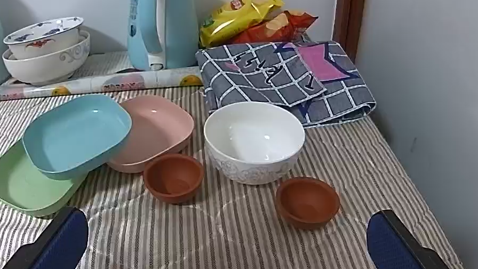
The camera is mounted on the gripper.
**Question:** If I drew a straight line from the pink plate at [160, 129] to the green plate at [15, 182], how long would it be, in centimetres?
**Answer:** Approximately 23.3 centimetres.

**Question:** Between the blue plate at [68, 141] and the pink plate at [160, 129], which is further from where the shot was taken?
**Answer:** The pink plate sits farther back.

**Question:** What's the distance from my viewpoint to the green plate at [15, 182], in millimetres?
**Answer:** Estimated at 379 millimetres.

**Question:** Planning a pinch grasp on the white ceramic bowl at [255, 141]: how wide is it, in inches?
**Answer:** I'd put it at 4.6 inches.

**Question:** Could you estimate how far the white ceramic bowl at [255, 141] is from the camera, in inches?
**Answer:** Looks like 17.1 inches.

